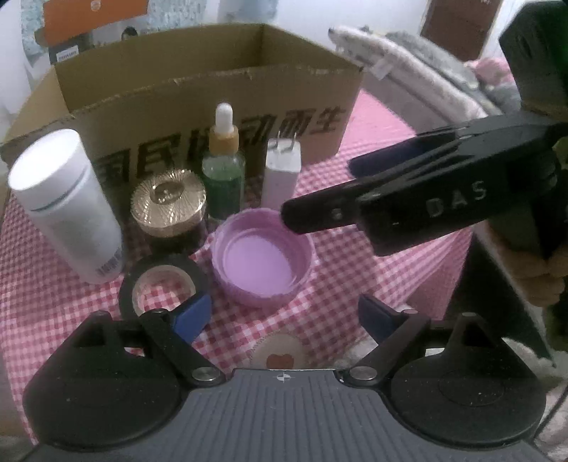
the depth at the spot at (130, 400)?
Roughly 4.5 centimetres.

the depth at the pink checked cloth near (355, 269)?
Roughly 20.8 centimetres.

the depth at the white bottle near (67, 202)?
Roughly 9.9 centimetres.

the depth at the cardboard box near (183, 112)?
Roughly 15.4 centimetres.

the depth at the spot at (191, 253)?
Roughly 18.7 centimetres.

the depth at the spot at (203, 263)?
Roughly 18.7 centimetres.

